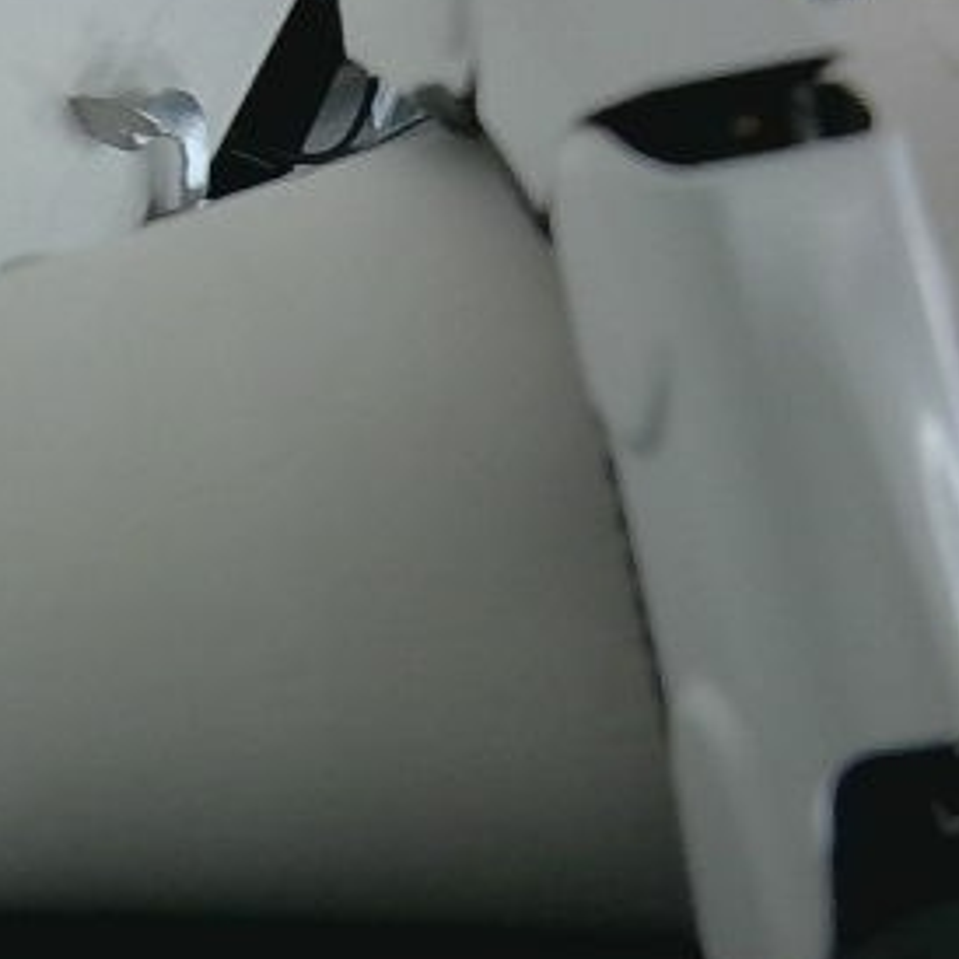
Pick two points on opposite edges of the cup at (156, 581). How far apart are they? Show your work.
True size ≈ 5.2 cm
Edges: (81, 249), (231, 908)
Size in the image = √((231 - 81)² + (908 - 249)²) = 676 px
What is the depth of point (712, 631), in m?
0.088
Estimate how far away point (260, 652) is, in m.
0.110
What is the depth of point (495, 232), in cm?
11.3
